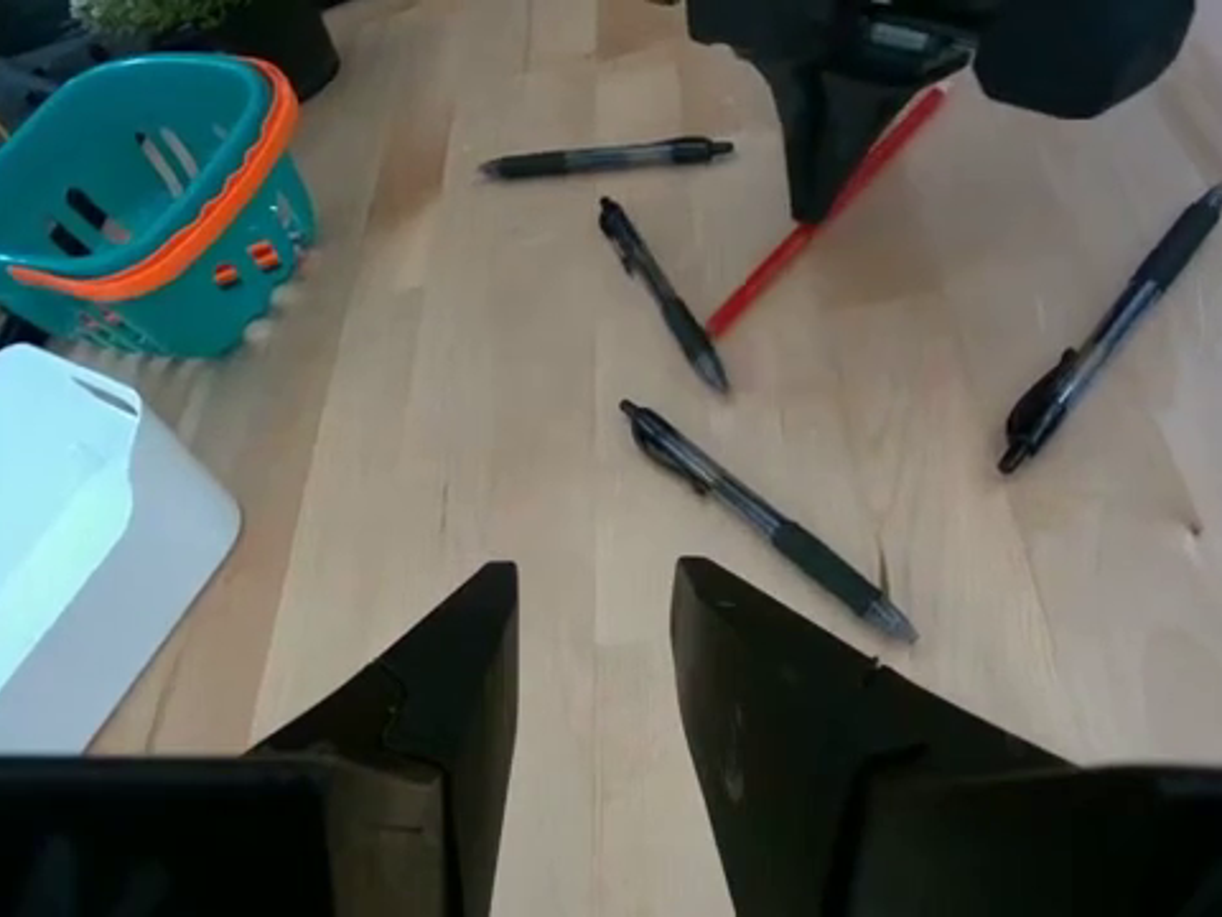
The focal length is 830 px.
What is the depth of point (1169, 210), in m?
0.303
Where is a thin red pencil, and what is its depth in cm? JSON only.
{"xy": [719, 322], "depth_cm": 34.8}
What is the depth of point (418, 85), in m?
0.555
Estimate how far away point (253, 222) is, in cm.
44.0
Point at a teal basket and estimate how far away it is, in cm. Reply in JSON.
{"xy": [159, 151], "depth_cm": 54.8}
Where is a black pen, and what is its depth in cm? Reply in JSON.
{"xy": [658, 436], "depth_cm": 32.1}
